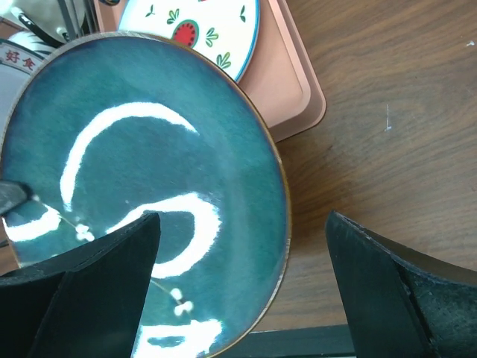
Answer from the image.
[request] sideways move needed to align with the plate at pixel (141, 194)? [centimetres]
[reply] Approximately 6.9 centimetres to the left.
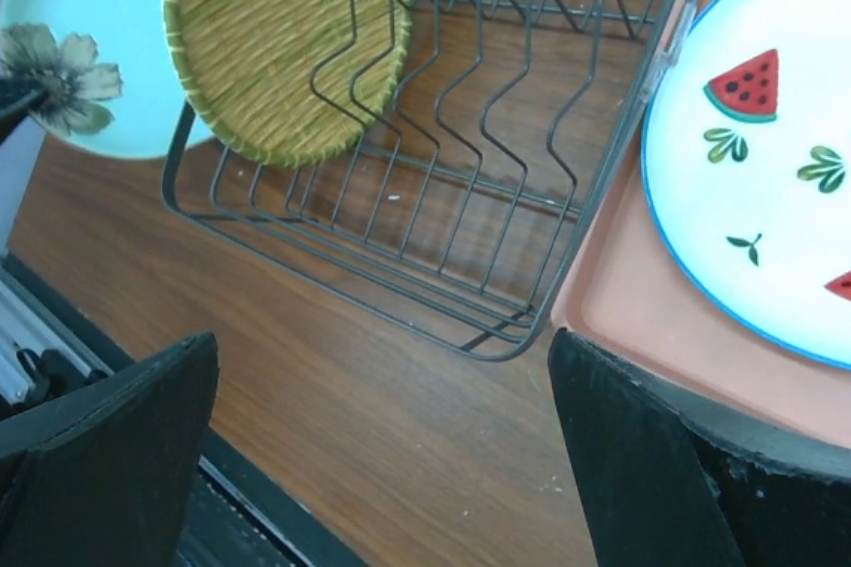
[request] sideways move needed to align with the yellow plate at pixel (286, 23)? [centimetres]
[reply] Approximately 5.8 centimetres to the left.
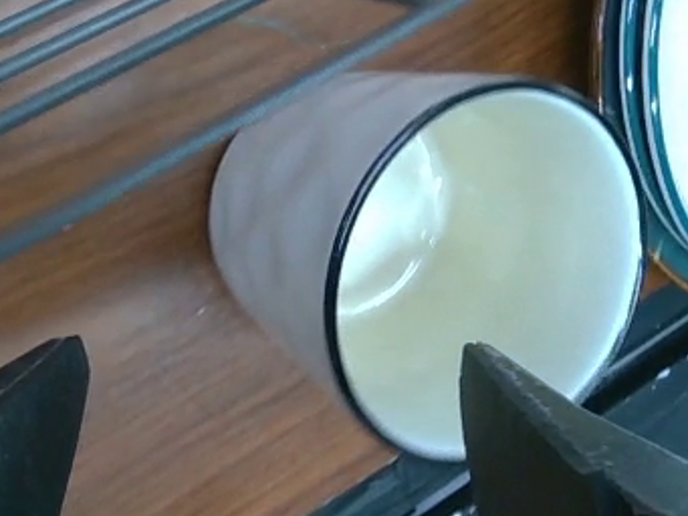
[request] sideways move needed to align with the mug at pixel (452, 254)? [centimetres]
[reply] Approximately 5.2 centimetres to the right.
